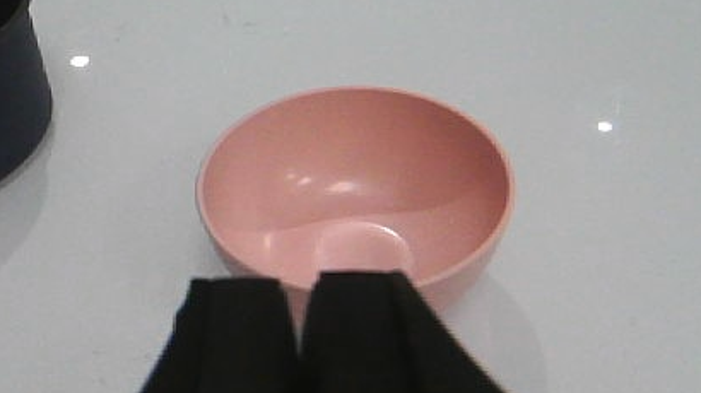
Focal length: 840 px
I need the distance from the fingertips to the pink bowl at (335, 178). 11.8 in
